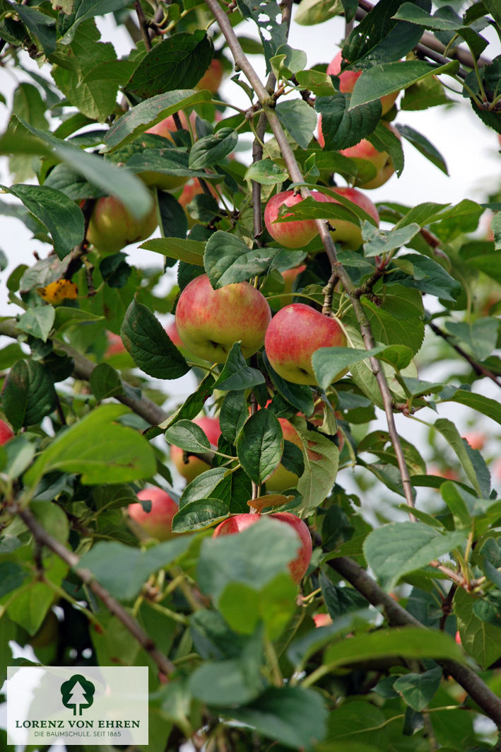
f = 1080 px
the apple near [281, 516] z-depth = 91.1cm
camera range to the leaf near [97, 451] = 68.8cm
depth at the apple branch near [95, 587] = 64.6cm
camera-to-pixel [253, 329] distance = 104.7cm
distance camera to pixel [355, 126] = 107.5cm
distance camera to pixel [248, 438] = 93.5cm
